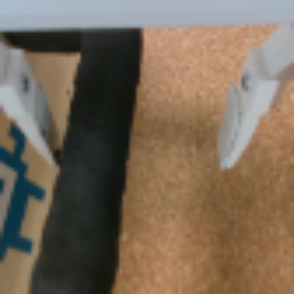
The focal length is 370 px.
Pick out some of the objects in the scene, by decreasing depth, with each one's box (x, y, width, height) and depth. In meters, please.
- cardboard box: [0, 112, 56, 182]; 0.226 m
- black foam tube: [28, 28, 116, 266]; 0.133 m

